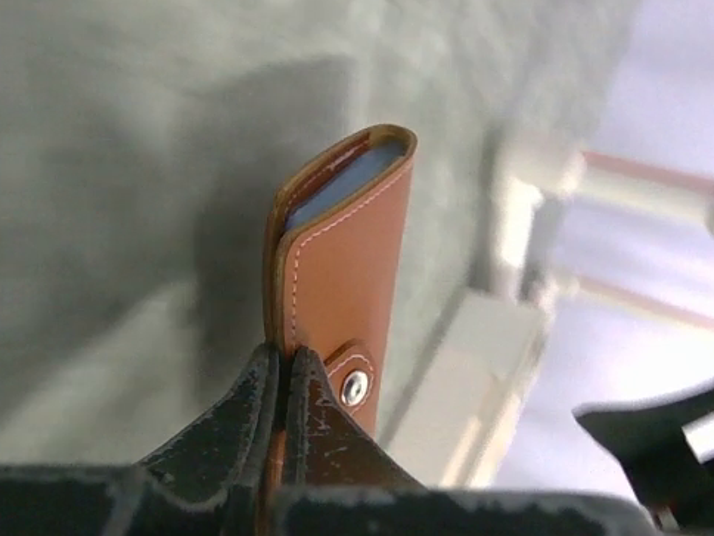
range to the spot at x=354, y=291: 0.16 meters.
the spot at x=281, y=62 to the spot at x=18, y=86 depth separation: 0.06 meters.
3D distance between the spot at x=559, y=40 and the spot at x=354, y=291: 0.35 meters.
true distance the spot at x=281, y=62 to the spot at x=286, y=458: 0.11 meters.
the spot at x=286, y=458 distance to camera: 0.08 meters.
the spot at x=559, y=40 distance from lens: 0.44 meters.
